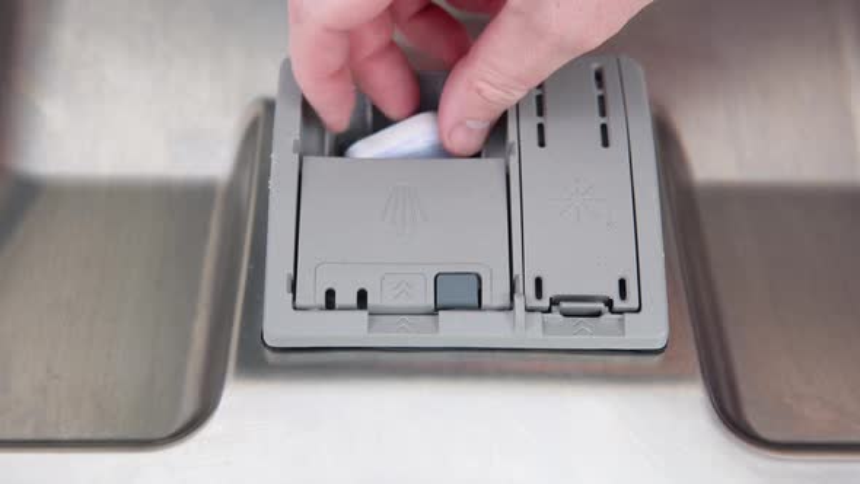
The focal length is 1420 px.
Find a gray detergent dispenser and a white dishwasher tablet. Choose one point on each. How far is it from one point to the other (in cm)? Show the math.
Gray detergent dispenser: at (473, 226), depth ~ 54.1 cm
White dishwasher tablet: at (403, 140), depth ~ 56.2 cm
Difference across the image ~ 4.4 cm
Depth difference = 56.2 - 54.1 = 2.1 cm
Total distance = sqrt(difference across the image**2 + depth difference**2) = sqrt(4.4**2 + 2.1**2) = 4.9 cm
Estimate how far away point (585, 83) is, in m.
0.57
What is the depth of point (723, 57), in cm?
64.4
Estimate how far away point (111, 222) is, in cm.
60.2
